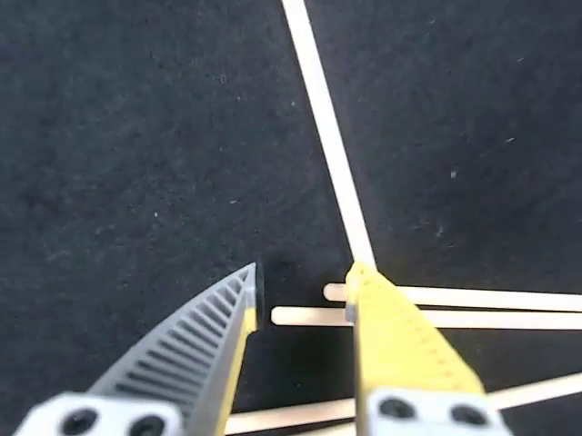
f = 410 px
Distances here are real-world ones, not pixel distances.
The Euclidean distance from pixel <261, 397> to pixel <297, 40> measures 11.4 cm.
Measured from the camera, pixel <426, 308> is 14.0 cm away.
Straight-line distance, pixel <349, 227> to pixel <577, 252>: 8.0 cm.
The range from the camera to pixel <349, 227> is 13.2 cm.
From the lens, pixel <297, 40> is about 12.1 cm away.
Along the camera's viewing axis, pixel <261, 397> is 13.9 cm out.
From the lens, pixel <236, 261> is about 13.0 cm away.
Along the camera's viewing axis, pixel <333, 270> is 13.4 cm out.
